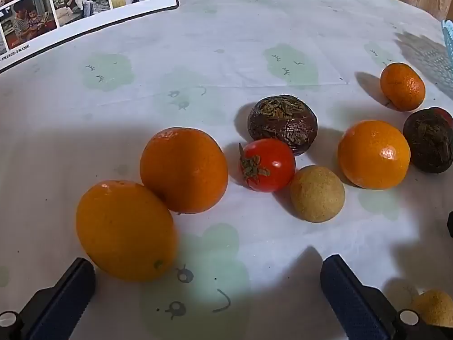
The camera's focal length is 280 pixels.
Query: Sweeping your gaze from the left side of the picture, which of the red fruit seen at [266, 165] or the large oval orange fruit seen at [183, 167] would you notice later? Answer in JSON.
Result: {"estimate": "the red fruit"}
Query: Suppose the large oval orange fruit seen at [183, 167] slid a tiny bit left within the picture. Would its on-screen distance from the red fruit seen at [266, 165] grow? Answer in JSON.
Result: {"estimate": "yes"}
